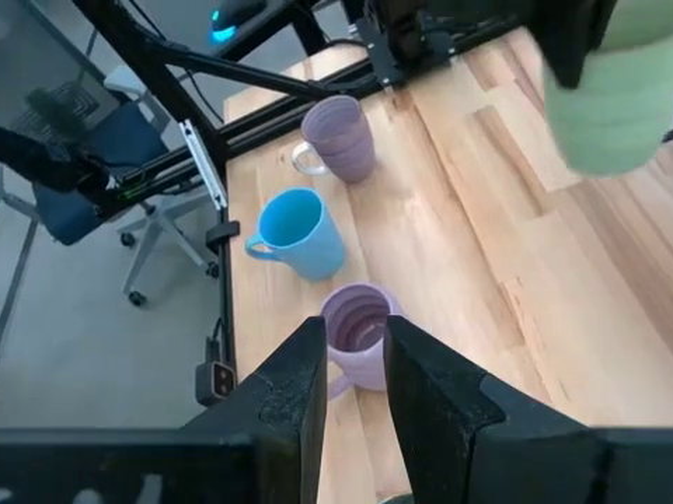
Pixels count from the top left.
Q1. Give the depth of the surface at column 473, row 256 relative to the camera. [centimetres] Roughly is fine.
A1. ~54 centimetres

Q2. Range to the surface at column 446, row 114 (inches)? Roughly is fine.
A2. ~27 inches

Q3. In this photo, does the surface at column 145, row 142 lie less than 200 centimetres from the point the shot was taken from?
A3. yep

